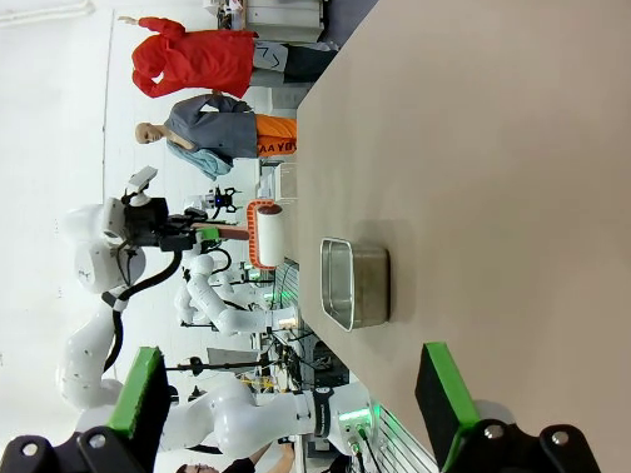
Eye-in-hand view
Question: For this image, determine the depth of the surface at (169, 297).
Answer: 418.9cm

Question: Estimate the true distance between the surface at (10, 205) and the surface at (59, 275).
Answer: 87.9cm

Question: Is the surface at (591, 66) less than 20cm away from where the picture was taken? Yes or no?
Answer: no

